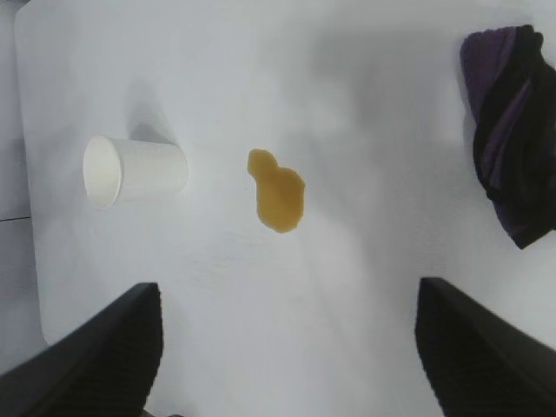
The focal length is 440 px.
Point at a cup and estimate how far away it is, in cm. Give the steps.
Location: (122, 169)
Endpoints: (83, 176), (183, 152)
Size in the image = √((183 − 83)² + (176 − 152)²) = 103 px
True size ≈ 9.4 cm
Depth = focal length × true size / size in the image = 440 × 9.4 / 103 = 40.2 cm
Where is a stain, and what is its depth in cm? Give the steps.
Location: (281, 187)
Endpoints: (270, 153), (289, 231)
Size in the image = √((289 − 270)² + (231 − 153)²) = 80 px
True size ≈ 6.8 cm
Depth = focal length × true size / size in the image = 440 × 6.8 / 80 = 37.4 cm
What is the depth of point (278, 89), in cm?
36.8
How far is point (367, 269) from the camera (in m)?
0.32
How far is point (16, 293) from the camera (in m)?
0.79
